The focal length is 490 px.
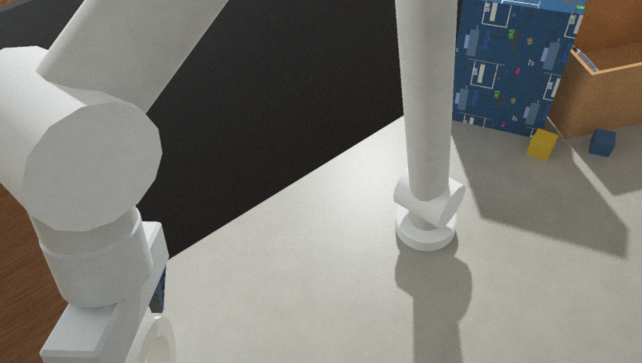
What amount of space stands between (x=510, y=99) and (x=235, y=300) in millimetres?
672

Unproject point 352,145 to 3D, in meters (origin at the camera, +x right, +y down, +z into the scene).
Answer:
(0.110, -0.125, 1.720)

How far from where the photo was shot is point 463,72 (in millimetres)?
1004

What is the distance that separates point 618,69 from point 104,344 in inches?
38.14

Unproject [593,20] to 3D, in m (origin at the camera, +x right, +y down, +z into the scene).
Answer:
(0.634, -0.375, 1.145)

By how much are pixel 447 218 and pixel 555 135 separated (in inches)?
13.17

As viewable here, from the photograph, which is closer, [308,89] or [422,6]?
[422,6]

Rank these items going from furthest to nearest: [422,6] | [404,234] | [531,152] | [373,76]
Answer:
[373,76]
[531,152]
[404,234]
[422,6]

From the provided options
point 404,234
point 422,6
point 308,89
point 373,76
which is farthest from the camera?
point 373,76

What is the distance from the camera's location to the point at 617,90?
0.961 meters

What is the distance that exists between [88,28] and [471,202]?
32.06 inches

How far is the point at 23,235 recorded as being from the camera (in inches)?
80.38

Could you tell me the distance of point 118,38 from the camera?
0.278 meters

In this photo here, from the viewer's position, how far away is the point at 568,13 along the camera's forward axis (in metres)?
0.833

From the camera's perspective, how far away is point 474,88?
3.358ft

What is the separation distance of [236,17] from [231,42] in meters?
0.062

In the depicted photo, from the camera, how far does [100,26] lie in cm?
27.7

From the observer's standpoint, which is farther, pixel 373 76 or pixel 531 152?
pixel 373 76

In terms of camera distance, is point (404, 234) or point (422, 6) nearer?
point (422, 6)

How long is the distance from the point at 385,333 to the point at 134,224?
1.842ft

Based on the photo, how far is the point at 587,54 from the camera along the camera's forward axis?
1213 millimetres

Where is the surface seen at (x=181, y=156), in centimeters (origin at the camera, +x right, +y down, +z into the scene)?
(-36.2, -6.6, 127.7)

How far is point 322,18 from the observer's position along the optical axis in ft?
4.227
